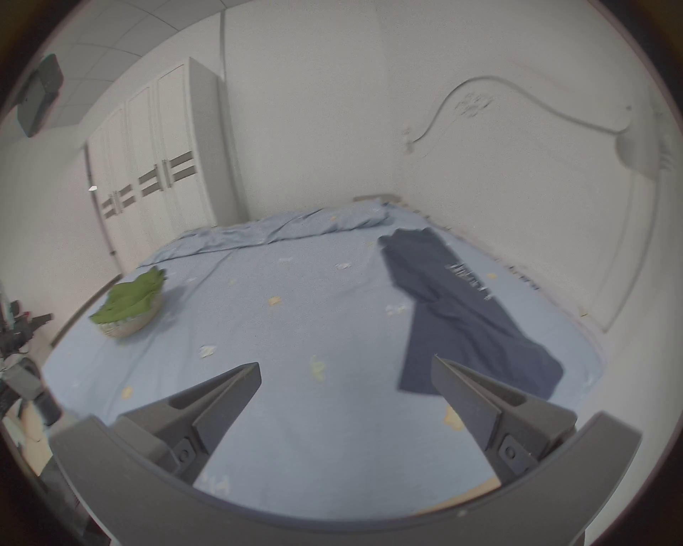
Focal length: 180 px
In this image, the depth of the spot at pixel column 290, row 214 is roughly 101.0cm.
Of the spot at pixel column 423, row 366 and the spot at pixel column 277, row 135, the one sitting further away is the spot at pixel column 277, row 135.
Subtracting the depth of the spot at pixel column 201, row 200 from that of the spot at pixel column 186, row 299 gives -71.6cm.
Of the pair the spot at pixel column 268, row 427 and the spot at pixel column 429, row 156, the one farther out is the spot at pixel column 429, row 156.
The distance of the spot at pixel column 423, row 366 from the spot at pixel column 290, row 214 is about 98.6cm.
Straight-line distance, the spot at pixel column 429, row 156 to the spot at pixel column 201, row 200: 164.5cm.
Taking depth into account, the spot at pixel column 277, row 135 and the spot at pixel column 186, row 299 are 166.2cm apart.
